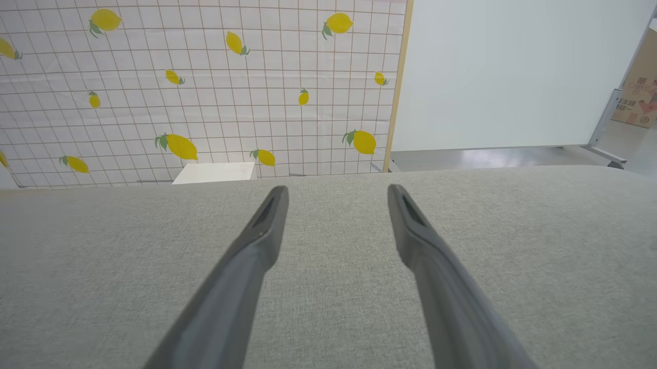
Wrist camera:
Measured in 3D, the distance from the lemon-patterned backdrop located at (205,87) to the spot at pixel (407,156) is 0.852m.
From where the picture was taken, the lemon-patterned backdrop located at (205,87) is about 0.714m away.
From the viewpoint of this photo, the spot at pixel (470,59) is 0.942m away.
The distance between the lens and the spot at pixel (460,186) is 0.334m.
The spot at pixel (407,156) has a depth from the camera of 1.141m.
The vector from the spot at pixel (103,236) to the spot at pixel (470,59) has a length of 1.161m.
